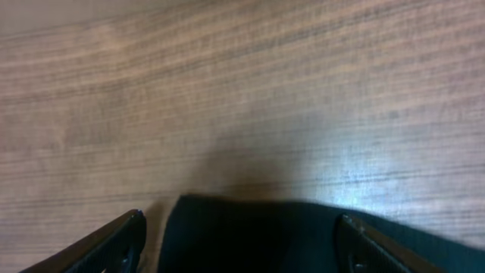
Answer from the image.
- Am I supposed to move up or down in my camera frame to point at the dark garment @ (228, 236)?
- down
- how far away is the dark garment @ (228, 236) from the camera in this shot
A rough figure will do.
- 11 cm
